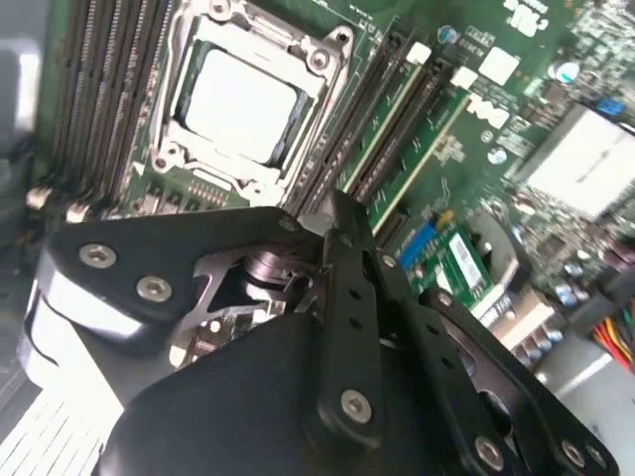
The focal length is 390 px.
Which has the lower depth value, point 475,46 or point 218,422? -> Point 218,422.
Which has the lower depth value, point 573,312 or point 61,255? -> Point 61,255.
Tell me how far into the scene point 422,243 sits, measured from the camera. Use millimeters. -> 211 mm.
